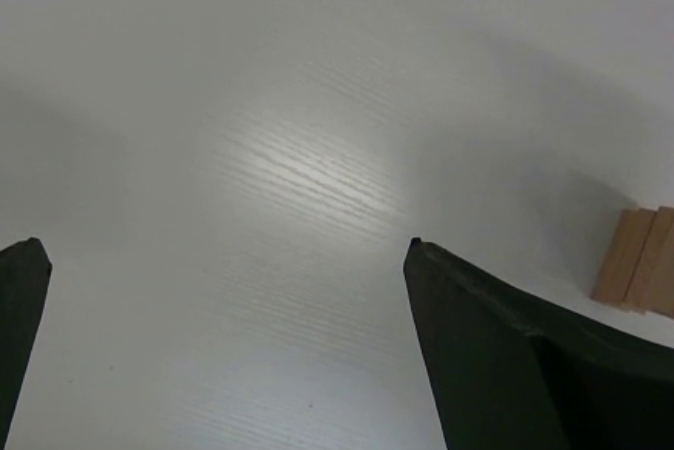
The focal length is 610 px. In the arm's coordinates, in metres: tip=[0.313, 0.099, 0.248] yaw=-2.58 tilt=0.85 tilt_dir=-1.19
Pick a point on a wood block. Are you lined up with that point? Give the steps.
Wood block: at (633, 230)
Where the gripper would land if lowered straight down: (160, 192)
Offset right in the image: about 0.345 m
Offset up in the image: about -0.034 m
Image right, in the arm's axes = (cos(yaw), sin(yaw)) = (cos(-2.58), sin(-2.58)) = (-0.846, -0.533)
Image up, in the arm's axes = (-sin(yaw), cos(yaw)) = (0.533, -0.846)
Move = offset right * image right + offset up * image up = 0.345 * (-0.846, -0.533) + (-0.034) * (0.533, -0.846) = (-0.310, -0.155) m
Goal = tip + move = (0.313, 0.099) + (-0.310, -0.155) = (0.003, -0.056) m
Distance to move = sqrt((-0.310)^2 + (-0.155)^2) = 0.347 m
Lined up (within 0.02 m)? 0.347 >= 0.02, so no
